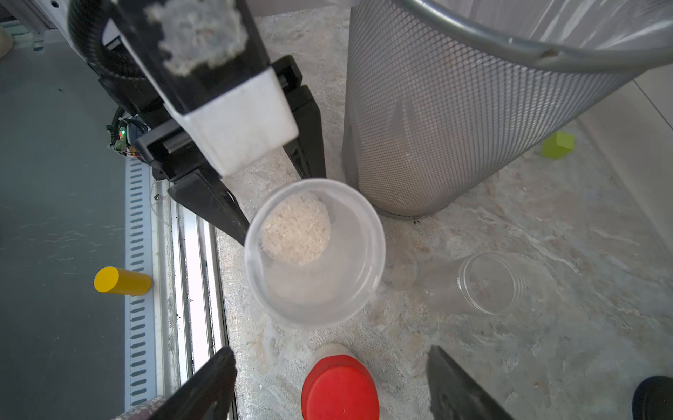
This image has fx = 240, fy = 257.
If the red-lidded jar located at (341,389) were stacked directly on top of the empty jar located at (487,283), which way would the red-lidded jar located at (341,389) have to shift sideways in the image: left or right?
right
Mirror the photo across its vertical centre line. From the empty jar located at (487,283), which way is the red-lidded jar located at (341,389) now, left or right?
right
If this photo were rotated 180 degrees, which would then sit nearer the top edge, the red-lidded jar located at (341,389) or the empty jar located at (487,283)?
the red-lidded jar
